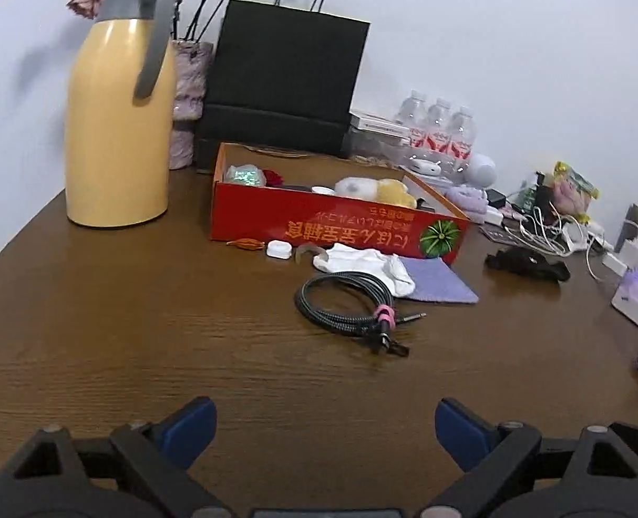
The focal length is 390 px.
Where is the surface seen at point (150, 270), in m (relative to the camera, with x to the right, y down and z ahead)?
(-0.164, 0.008, 0.357)

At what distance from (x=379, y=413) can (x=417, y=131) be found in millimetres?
659

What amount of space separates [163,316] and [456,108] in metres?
0.77

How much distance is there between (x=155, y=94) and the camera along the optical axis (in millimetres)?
381

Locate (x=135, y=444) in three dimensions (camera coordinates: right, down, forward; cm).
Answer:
(-4.5, 4.3, 7.9)

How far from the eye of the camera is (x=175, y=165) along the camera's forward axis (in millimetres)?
663

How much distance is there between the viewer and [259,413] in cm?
23.6

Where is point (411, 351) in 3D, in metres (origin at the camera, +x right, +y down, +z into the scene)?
(0.080, 0.079, 0.327)

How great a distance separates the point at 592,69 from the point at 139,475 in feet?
3.91

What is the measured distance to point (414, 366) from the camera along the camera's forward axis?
308mm

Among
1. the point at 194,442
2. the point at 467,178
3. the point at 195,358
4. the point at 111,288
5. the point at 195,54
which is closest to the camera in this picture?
the point at 194,442

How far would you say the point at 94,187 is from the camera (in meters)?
0.39

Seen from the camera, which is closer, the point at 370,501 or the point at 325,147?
the point at 370,501

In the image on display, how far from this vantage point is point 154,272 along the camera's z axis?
14.04 inches

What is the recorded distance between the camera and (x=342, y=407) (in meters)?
0.26

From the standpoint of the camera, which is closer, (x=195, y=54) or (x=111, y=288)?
(x=111, y=288)

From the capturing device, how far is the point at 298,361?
28.9cm

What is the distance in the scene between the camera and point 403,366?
306 millimetres

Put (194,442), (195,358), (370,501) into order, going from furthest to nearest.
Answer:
(195,358), (370,501), (194,442)

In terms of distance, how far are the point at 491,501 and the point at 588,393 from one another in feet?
1.21

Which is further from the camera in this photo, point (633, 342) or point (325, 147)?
point (325, 147)

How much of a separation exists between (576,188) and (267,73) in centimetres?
85.9

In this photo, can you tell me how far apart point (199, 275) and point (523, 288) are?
0.43 metres
